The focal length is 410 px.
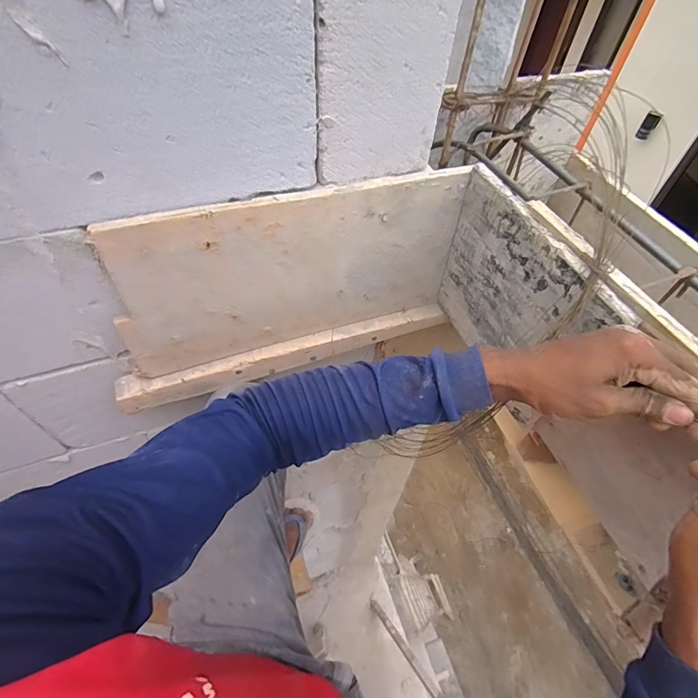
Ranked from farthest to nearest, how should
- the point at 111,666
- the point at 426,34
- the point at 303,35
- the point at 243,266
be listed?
the point at 243,266 > the point at 426,34 > the point at 303,35 > the point at 111,666

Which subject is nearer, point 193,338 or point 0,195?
point 0,195

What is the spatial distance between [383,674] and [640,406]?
2.407 m

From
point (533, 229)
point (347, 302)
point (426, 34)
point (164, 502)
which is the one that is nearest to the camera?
point (164, 502)

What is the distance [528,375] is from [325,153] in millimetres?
306

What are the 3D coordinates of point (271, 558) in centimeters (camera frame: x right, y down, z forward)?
(-10.7, 28.8, 56.2)

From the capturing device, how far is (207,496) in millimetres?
286

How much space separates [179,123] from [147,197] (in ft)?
0.266

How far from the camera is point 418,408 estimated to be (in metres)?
0.351

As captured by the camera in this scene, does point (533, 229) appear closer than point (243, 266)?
Yes

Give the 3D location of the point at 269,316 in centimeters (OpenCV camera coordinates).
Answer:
(-11.2, -4.6, 57.6)

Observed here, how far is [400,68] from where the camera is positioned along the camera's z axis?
395 millimetres

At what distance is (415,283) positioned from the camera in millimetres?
637

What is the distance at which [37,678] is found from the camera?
171 mm

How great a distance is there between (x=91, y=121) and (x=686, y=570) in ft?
1.767

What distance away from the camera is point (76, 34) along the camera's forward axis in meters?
0.294

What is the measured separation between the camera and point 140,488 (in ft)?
0.854

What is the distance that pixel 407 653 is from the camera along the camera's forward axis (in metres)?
1.844

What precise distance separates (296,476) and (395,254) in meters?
0.728

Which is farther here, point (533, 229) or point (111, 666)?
point (533, 229)

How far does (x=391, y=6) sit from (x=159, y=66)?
0.670ft

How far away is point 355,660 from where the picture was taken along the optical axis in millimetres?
2126

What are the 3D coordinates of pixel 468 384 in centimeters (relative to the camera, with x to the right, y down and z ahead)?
(9.9, 3.0, 33.8)
